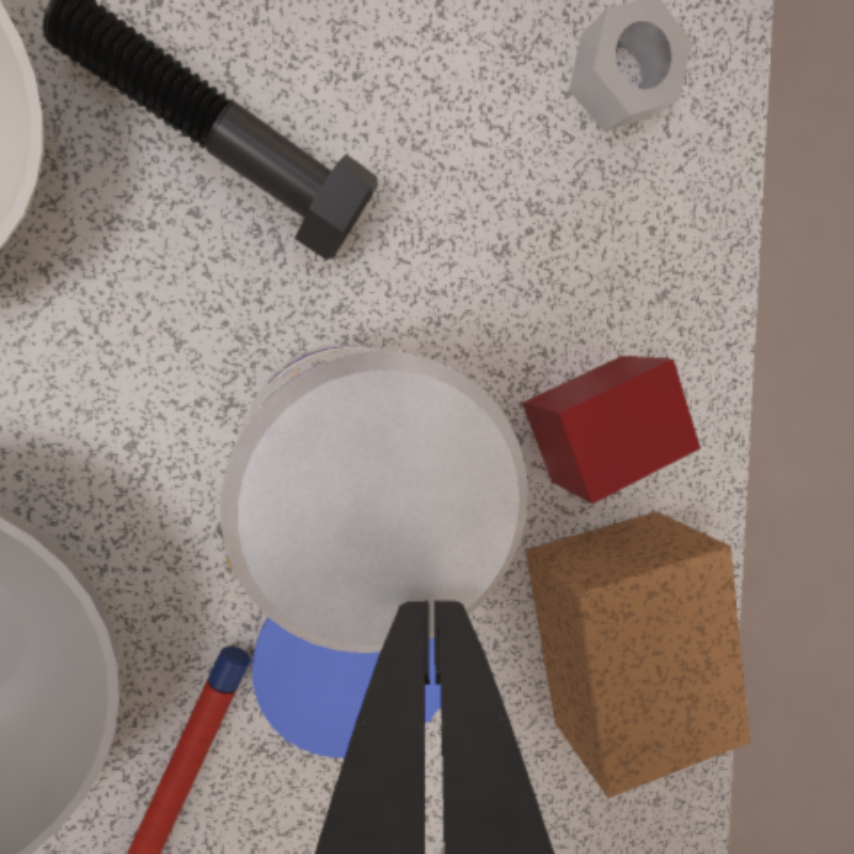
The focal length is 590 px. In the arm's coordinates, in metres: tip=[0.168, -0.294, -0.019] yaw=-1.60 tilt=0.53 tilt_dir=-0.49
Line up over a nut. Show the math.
Nut: at (650, 54)
Where the gripper would land: (426, 596)
Error right in the picture ≈ 0.124 m
Error up in the picture ≈ 0.172 m
Picture right, in the arm's axes = (cos(yaw), sin(yaw)) = (cos(-1.60), sin(-1.60)) = (-0.029, -1.000)
Picture up, in the arm's axes = (-sin(yaw), cos(yaw)) = (1.000, -0.029)
Move = error right × picture right + error up × picture up = 0.124 × (-0.029, -1.000) + 0.172 × (1.000, -0.029) = (0.168, -0.129) m
New position = tip + move = (0.168, -0.294) + (0.168, -0.129) = (0.336, -0.423) m
Distance to move = √(0.168² + (-0.129)²) = 0.212 m
Lined up before the move (within 0.02 m)? 0.212 ≥ 0.02, so no
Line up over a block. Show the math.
Block: at (612, 426)
Where the gripper would land: (426, 596)
Error right in the picture ≈ 0.093 m
Error up in the picture ≈ 0.025 m
Picture right, in the arm's axes = (cos(yaw), sin(yaw)) = (cos(-1.60), sin(-1.60)) = (-0.029, -1.000)
Picture up, in the arm's axes = (-sin(yaw), cos(yaw)) = (1.000, -0.029)
Move = error right × picture right + error up × picture up = 0.093 × (-0.029, -1.000) + 0.025 × (1.000, -0.029) = (0.022, -0.094) m
New position = tip + move = (0.168, -0.294) + (0.022, -0.094) = (0.190, -0.388) m
Distance to move = √(0.022² + (-0.094)²) = 0.097 m
Lined up before the move (within 0.02 m)? 0.097 ≥ 0.02, so no
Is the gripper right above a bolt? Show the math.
Bolt: at (214, 121)
Where the gripper would land: (426, 596)
Error right in the picture ≈ -0.047 m
Error up in the picture ≈ 0.133 m
Picture right, in the arm's axes = (cos(yaw), sin(yaw)) = (cos(-1.60), sin(-1.60)) = (-0.029, -1.000)
Picture up, in the arm's axes = (-sin(yaw), cos(yaw)) = (1.000, -0.029)
Move = error right × picture right + error up × picture up = -0.047 × (-0.029, -1.000) + 0.133 × (1.000, -0.029) = (0.134, 0.043) m
New position = tip + move = (0.168, -0.294) + (0.134, 0.043) = (0.302, -0.251) m
Distance to move = √(0.134² + 0.043²) = 0.141 m
Lined up (within 0.02 m)? 0.141 ≥ 0.02, so no
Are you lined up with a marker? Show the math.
Marker: at (191, 751)
Where the gripper would land: (426, 596)
Error right in the picture ≈ -0.076 m
Error up in the picture ≈ -0.098 m
Picture right, in the arm's axes = (cos(yaw), sin(yaw)) = (cos(-1.60), sin(-1.60)) = (-0.029, -1.000)
Picture up, in the arm's axes = (-sin(yaw), cos(yaw)) = (1.000, -0.029)
Move = error right × picture right + error up × picture up = -0.076 × (-0.029, -1.000) + (-0.098) × (1.000, -0.029) = (-0.096, 0.079) m
New position = tip + move = (0.168, -0.294) + (-0.096, 0.079) = (0.072, -0.215) m
Distance to move = √((-0.096)² + 0.079²) = 0.124 m
Lined up (within 0.02 m)? 0.124 ≥ 0.02, so no
